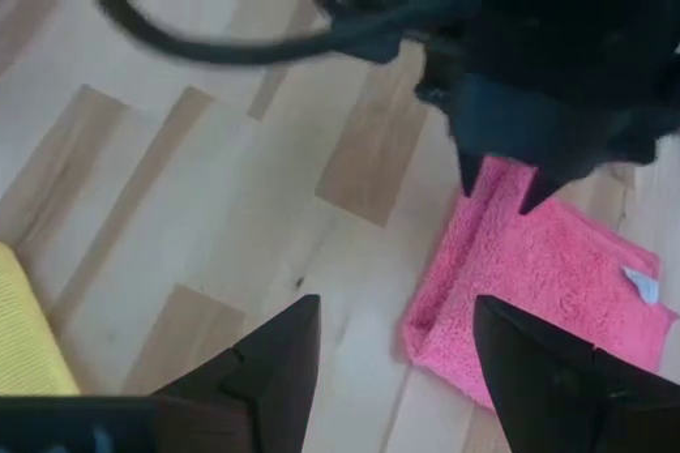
Query: I need to point straight at the yellow towel seen at (0, 359). How much left/right, how much up/down?
Result: 16.3 centimetres left; 5.6 centimetres down
Query: Advance the TCP 27 centimetres along its approach direction: would it remain short of the pink towel seen at (543, 260)? Answer yes or no.
Result: no
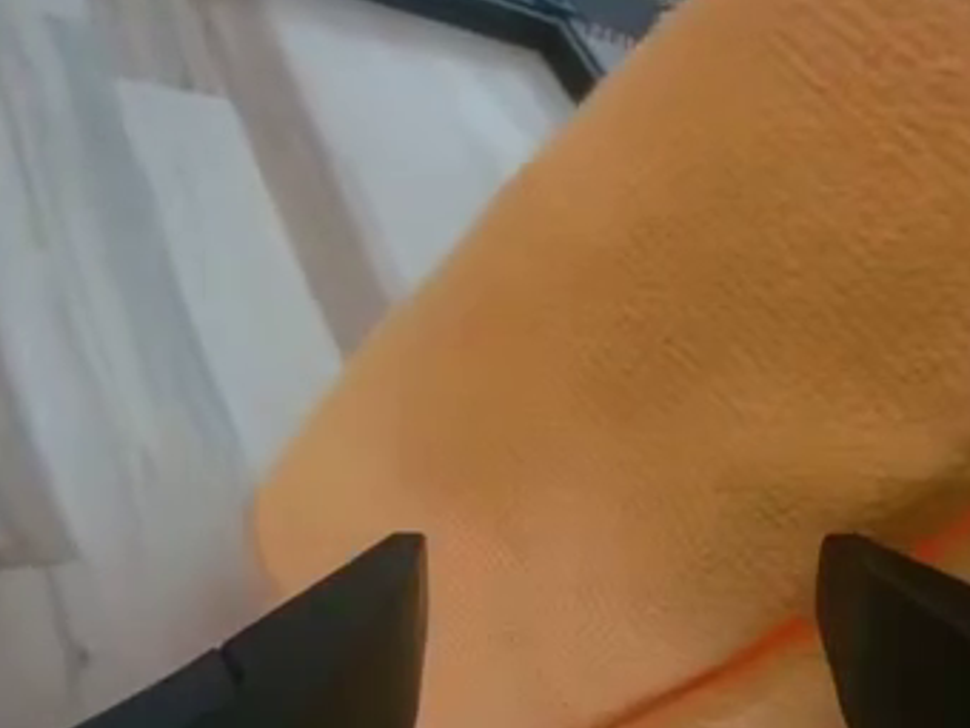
Query: I need to point straight at the cloth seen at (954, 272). How much left/right, how much up/down?
Result: 3.6 centimetres right; 3.4 centimetres up
